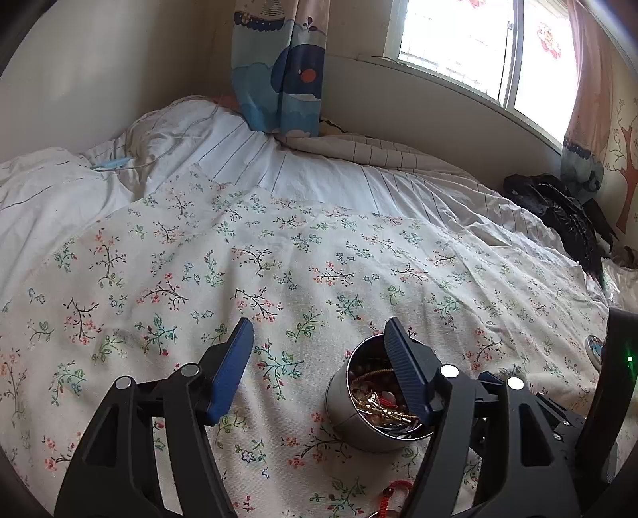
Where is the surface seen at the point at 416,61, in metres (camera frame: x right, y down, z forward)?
(0.498, -0.987, 0.846)

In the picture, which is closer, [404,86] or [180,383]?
[180,383]

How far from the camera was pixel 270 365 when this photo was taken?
195 mm

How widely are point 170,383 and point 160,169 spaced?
490 mm

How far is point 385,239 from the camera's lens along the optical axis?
0.425 m

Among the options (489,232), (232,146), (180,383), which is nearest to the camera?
(180,383)

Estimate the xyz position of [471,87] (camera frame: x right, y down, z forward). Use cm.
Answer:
(78.1, -86.7, 82.3)

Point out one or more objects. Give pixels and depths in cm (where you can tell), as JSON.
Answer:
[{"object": "floral sheet", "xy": [279, 259], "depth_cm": 32.2}, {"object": "whale-print curtain", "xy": [279, 68], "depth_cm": 63.1}, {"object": "round metal tin", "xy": [351, 418], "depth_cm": 14.5}, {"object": "white striped duvet", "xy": [319, 175], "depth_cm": 63.6}, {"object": "black garment", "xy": [566, 215]}]

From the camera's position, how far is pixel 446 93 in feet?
2.488

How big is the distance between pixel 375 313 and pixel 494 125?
113.1 centimetres

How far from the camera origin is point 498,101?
2.715ft

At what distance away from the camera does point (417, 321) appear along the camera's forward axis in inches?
10.63

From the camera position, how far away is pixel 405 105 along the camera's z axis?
81.6 centimetres

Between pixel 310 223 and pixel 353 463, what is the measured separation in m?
0.354

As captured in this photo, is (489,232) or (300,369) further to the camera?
(489,232)

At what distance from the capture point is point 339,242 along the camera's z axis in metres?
0.385

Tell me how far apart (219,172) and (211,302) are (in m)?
0.376

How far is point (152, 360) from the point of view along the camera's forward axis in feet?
0.552
